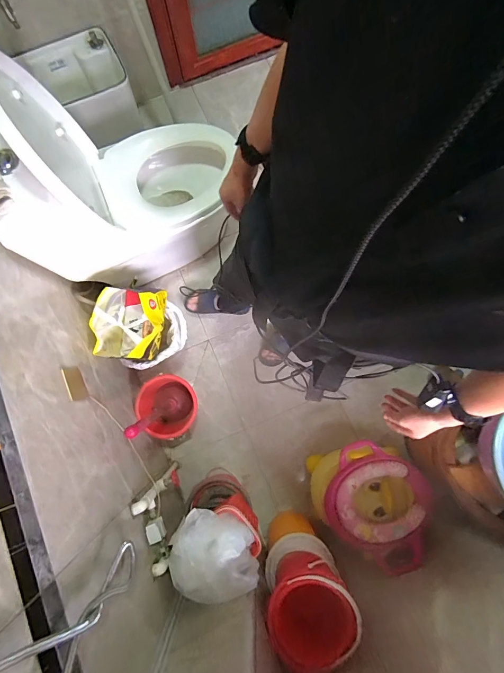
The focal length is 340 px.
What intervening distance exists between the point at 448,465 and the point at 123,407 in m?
1.042

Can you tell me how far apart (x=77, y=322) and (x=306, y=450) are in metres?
1.016

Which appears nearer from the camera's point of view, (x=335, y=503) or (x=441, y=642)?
(x=441, y=642)

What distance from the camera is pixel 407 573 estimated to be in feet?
3.497

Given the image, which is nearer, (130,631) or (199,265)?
(130,631)

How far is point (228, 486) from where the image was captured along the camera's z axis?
4.106 ft

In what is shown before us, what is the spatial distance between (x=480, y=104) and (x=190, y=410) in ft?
4.228

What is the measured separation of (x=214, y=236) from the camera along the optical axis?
4.492 ft

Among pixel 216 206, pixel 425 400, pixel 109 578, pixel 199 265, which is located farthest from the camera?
pixel 199 265

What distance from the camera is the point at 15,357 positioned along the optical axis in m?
0.752

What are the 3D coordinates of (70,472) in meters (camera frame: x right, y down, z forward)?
(-0.409, 0.301, 0.772)

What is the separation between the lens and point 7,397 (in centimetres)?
66.9

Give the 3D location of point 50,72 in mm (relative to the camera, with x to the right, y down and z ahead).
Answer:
(-762, -999, 1210)

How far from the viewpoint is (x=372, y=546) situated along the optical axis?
3.689 feet

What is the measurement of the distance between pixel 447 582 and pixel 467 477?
28.4 cm

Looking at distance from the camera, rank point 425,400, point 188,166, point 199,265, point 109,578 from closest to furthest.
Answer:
point 425,400 → point 109,578 → point 188,166 → point 199,265

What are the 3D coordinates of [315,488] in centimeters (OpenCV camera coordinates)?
(21.7, 51.5, 119.8)

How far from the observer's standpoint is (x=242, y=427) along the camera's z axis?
1.408 metres

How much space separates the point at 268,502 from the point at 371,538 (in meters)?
0.376

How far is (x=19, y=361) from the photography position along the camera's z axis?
761 millimetres

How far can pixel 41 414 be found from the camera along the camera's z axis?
2.438 feet

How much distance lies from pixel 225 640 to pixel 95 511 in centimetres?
42.6

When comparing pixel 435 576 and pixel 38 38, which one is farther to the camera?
pixel 38 38
